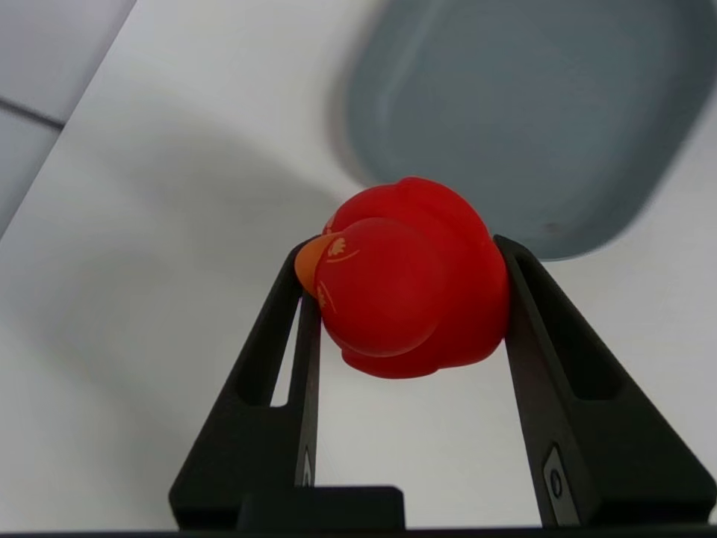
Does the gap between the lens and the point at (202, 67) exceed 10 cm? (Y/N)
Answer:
Y.
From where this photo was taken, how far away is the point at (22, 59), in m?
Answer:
0.248 m.
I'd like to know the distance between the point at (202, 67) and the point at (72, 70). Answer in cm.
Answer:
7.5 cm.
